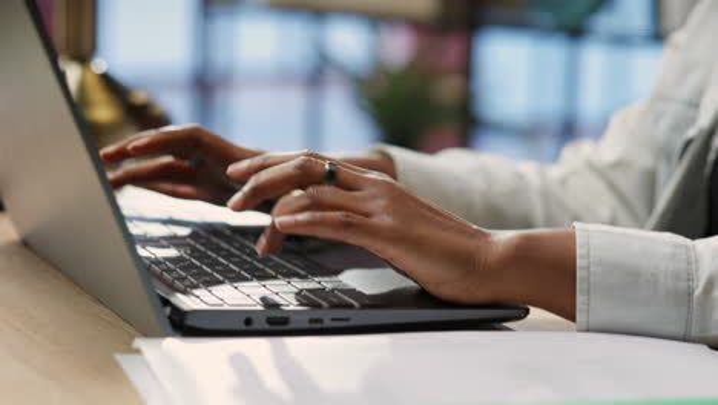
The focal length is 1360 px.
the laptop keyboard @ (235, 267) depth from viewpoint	832 mm.
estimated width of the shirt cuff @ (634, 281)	65 mm.
